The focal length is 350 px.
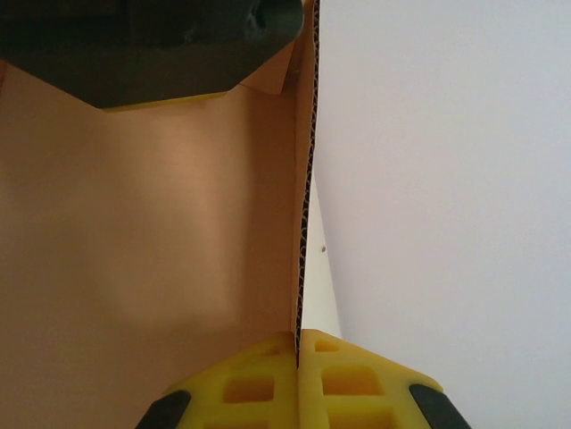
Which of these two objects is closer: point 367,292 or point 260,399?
point 260,399

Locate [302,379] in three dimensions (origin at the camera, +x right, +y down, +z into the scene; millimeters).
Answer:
(3, 32, 67)

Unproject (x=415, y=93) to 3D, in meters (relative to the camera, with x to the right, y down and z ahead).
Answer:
(0.140, -0.131, 0.378)

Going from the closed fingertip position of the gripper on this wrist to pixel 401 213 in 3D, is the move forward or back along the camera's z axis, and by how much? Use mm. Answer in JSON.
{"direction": "forward", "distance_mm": 333}

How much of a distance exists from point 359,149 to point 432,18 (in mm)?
152

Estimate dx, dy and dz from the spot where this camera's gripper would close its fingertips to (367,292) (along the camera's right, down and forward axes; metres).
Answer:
(0.108, 0.072, 0.384)

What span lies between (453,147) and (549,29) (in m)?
0.131

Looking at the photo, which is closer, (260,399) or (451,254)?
(260,399)

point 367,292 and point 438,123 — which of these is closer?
point 438,123

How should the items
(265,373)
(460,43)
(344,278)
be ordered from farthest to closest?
(344,278), (460,43), (265,373)

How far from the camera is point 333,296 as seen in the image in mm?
497

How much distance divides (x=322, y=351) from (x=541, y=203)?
0.398 m

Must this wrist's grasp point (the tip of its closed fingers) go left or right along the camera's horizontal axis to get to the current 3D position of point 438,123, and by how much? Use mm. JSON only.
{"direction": "right", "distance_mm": 165}

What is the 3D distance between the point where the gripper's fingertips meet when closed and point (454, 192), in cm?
36.4

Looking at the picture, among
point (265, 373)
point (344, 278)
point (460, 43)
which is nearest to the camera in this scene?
point (265, 373)

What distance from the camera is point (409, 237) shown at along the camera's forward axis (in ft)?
1.418

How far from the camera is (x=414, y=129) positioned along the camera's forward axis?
39.0 cm

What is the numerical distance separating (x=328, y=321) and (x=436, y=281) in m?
0.149

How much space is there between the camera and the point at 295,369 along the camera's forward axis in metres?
0.071

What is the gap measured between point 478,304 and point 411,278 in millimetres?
85

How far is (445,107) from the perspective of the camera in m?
0.373

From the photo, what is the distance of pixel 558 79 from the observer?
1.092 ft

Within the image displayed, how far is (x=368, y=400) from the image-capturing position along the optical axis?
0.061 m

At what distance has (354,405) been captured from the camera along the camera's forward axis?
0.060 meters

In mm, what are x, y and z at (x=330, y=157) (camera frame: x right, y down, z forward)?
(54, -70, 433)

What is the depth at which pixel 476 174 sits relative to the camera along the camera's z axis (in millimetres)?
384

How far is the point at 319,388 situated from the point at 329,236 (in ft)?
1.338
